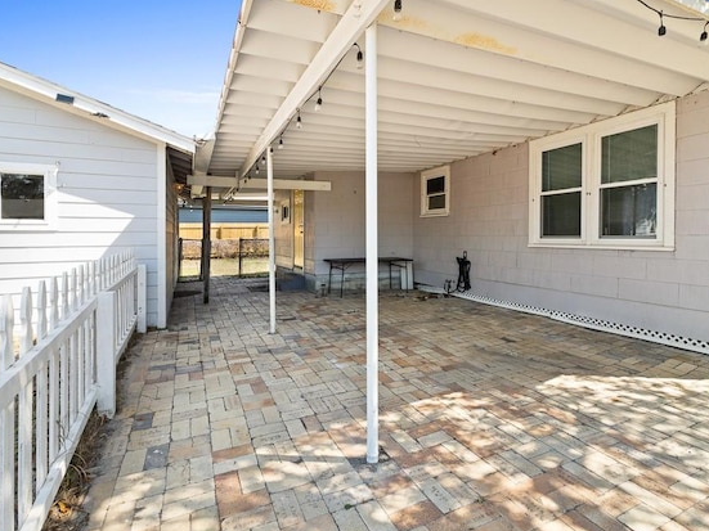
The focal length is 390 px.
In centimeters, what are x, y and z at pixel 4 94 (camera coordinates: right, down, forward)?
(-402, -196, 453)

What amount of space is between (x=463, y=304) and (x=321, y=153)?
11.7 ft

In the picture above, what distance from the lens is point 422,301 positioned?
723 centimetres

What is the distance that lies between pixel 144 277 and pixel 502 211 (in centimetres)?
549

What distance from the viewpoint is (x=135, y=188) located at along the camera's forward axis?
5.14 meters

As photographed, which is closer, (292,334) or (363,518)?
(363,518)

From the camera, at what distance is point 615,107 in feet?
14.9

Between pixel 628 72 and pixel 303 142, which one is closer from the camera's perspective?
pixel 628 72

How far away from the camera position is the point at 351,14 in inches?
93.6

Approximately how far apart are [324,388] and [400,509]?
145 cm

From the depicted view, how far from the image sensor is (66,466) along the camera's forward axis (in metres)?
1.89

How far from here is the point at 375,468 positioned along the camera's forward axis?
2.10m

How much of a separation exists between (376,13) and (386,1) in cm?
10

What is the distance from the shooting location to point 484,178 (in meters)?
6.91

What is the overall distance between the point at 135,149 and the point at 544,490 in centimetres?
559

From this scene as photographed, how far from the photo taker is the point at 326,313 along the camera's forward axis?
6.22m

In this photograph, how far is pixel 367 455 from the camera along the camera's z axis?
7.12 ft

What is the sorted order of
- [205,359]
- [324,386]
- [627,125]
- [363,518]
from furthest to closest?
[627,125]
[205,359]
[324,386]
[363,518]

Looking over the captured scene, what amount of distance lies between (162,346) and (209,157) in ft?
10.2

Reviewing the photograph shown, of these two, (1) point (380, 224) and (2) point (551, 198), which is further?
(1) point (380, 224)

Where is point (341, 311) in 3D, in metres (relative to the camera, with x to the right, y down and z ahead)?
(-0.21, 0.75, 6.33)

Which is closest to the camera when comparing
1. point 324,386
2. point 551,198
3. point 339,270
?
point 324,386

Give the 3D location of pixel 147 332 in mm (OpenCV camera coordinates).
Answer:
(-2653, 858, 5040)
